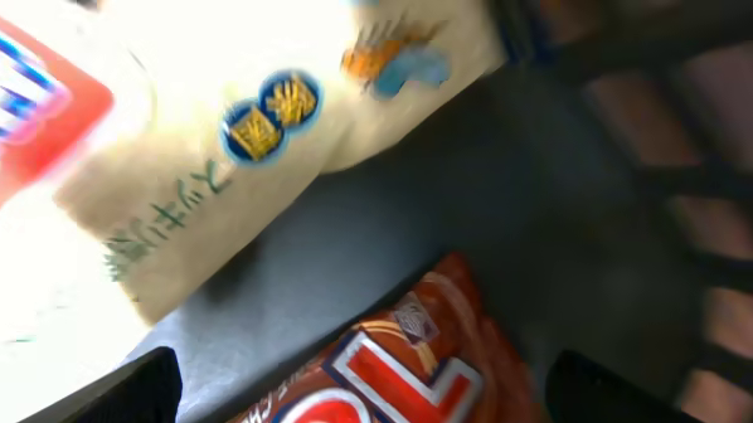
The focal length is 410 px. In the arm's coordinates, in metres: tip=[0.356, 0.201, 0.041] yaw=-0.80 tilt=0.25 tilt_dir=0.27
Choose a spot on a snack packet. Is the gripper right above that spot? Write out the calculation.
Snack packet: at (416, 385)
Where the gripper would land: (351, 336)
Error right in the picture: about 0.017 m
Error up in the picture: about -0.011 m
Picture right, in the arm's axes = (cos(yaw), sin(yaw)) = (cos(-0.80), sin(-0.80)) = (0.697, -0.717)
Picture up, in the arm's axes = (-sin(yaw), cos(yaw)) = (0.717, 0.697)
Move = error right * picture right + error up * picture up = 0.017 * (0.697, -0.717) + (-0.011) * (0.717, 0.697) = (0.004, -0.020) m
Goal = tip + move = (0.356, 0.201) + (0.004, -0.020) = (0.360, 0.181) m
Length of the move = sqrt(0.004^2 + (-0.020)^2) = 0.02040 m
Lined up (within 0.02 m)? 0.02040 >= 0.02, so no
